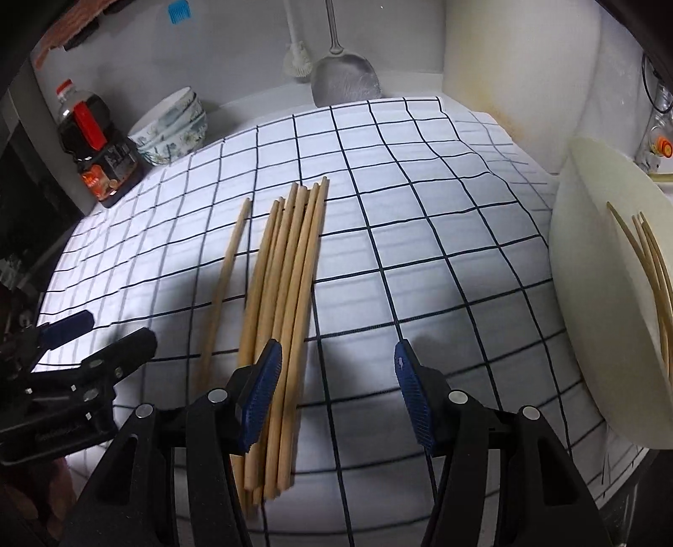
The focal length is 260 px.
distance the single chopstick at (225, 278) to the checked cloth at (421, 236): 6 inches.
the single chopstick at (225, 278) vs point (451, 91) nearer: The single chopstick at (225, 278).
closer to viewer point (157, 390) vs point (179, 220): Point (157, 390).
the checked cloth at (421, 236) camera range: 7 inches.
